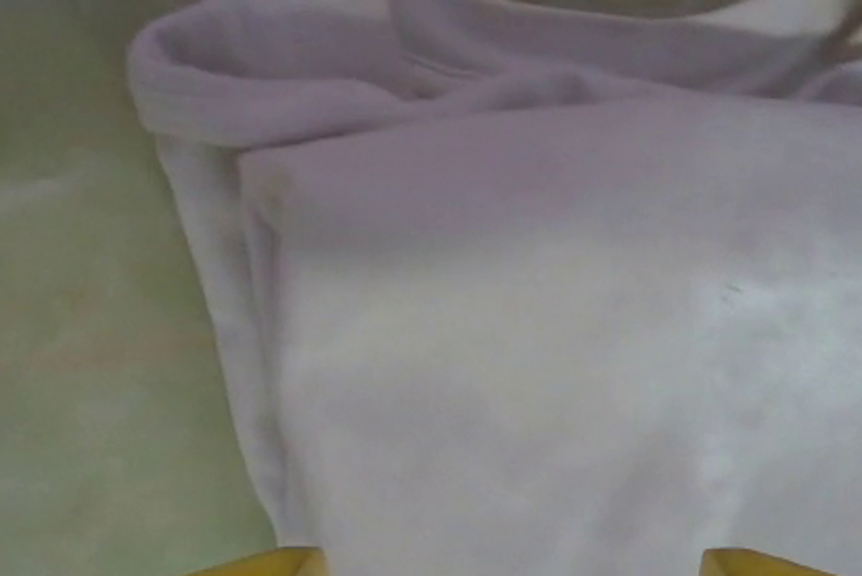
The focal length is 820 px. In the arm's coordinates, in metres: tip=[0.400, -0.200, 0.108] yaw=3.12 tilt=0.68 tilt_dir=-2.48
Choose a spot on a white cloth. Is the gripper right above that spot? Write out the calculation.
White cloth: at (588, 300)
Spot straight below the gripper: (326, 412)
Offset right in the picture ≈ 0.052 m
Offset up in the picture ≈ 0.018 m
Picture right, in the arm's axes = (cos(yaw), sin(yaw)) = (cos(3.12), sin(3.12)) = (-1.000, 0.022)
Picture up, in the arm's axes = (-sin(yaw), cos(yaw)) = (-0.022, -1.000)
Move = offset right × picture right + offset up × picture up = 0.052 × (-1.000, 0.022) + 0.018 × (-0.022, -1.000) = (-0.052, -0.017) m
New position = tip + move = (0.400, -0.200) + (-0.052, -0.017) = (0.348, -0.217) m
Distance to move = √((-0.052)² + (-0.017)²) = 0.055 m
Lined up (within 0.02 m)? 0.055 ≥ 0.02, so no
